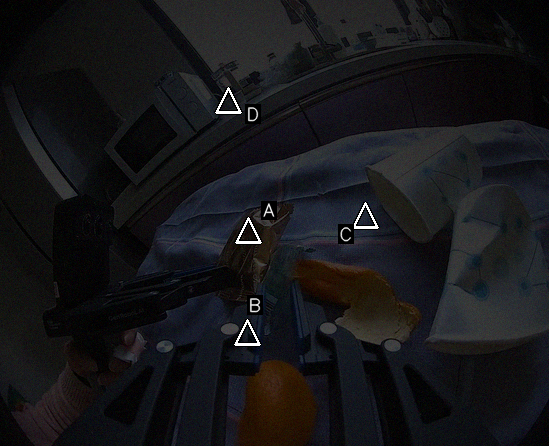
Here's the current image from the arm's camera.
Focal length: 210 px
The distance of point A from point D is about 72.5 cm.
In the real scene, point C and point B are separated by 13.3 cm, point to point.
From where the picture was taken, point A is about 16.7 cm away.
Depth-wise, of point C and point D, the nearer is point C.
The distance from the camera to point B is 7.9 cm.
